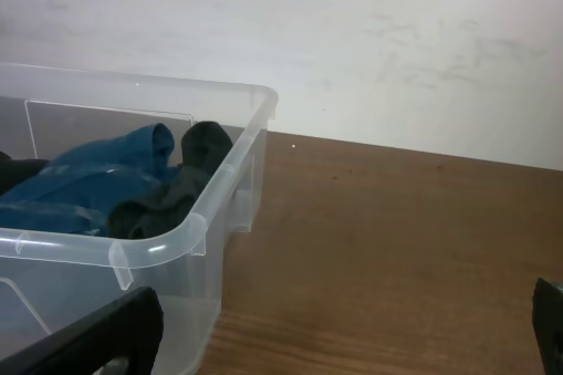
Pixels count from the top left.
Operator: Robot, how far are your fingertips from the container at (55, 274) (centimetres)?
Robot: 16.8 cm
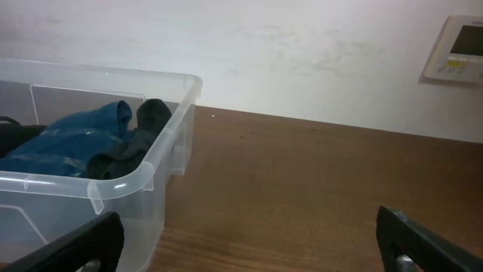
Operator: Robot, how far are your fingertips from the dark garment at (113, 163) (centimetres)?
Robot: 19.2 cm
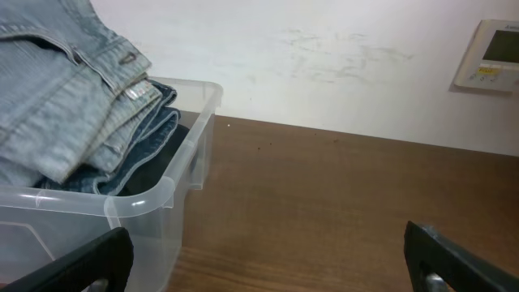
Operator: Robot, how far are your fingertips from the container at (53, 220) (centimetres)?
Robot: 16.8 cm
